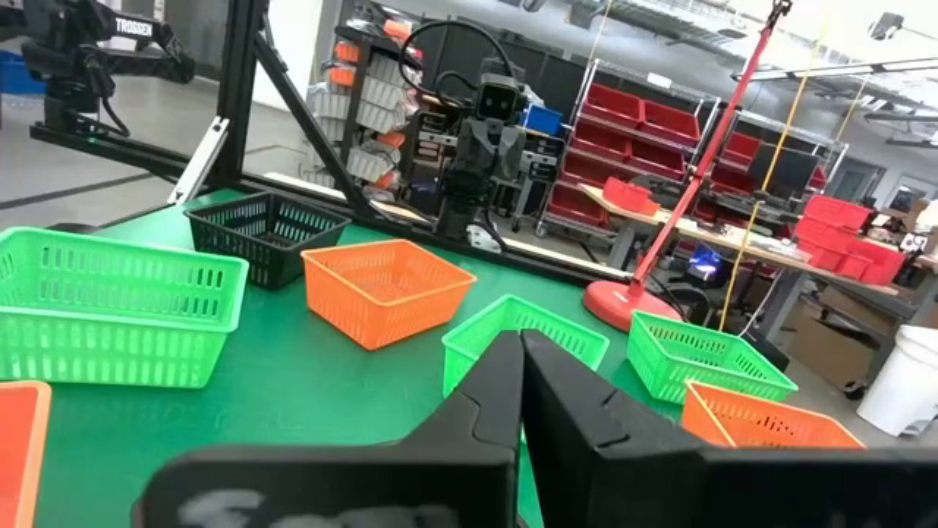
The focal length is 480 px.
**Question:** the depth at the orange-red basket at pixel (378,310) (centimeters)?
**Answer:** It's 39.6 cm away.

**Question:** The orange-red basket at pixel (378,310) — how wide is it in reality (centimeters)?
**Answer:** I'd put it at 16.2 cm.

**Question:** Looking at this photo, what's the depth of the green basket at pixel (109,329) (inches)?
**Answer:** Approximately 10.6 in.

